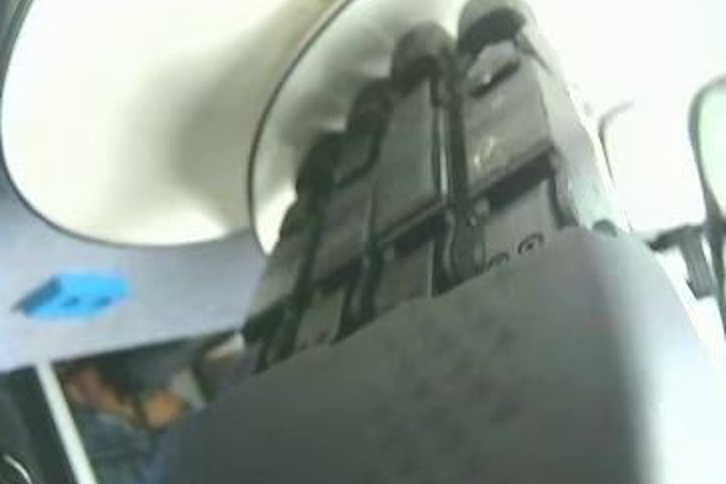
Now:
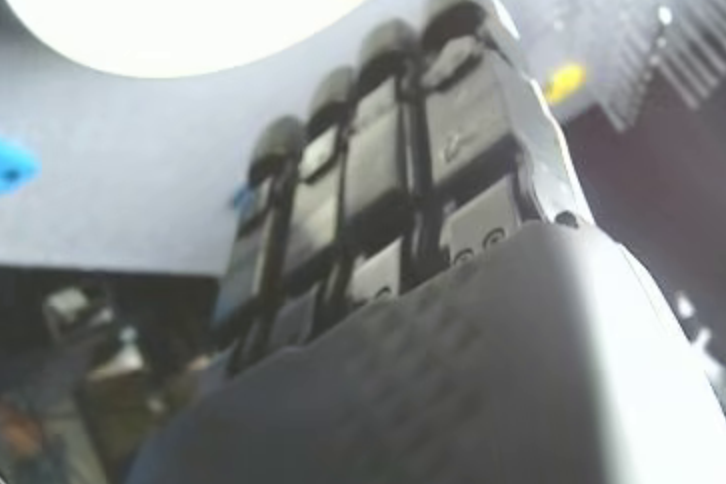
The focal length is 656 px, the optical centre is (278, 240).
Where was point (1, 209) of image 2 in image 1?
[97, 322]
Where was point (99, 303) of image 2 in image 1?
hidden
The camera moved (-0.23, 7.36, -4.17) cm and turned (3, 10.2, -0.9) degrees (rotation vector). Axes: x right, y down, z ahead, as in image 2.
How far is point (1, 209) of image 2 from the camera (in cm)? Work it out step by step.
Match in image 1: (97, 322)
Lens distortion: small
With the camera's turn undone = (97, 322) rotated by (-3, -10.2, 0.9) degrees = (-41, 360)
Shift in y = 360 - 209 = 151 px
Pixels from centre = 360 - 240 = 120 px
Depth = (focal length * move down - pixels from centre * move ahead) / shift = (656 * 7.36 - 120 * (-4.17)) / 151 = (4828.16 - (-500.4)) / 151 = 5328.56 / 151 = 35.3 cm
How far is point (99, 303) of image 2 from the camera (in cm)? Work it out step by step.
Match in image 1: hidden, so can't triangulate
Estimated depth ≈ 159.0 cm
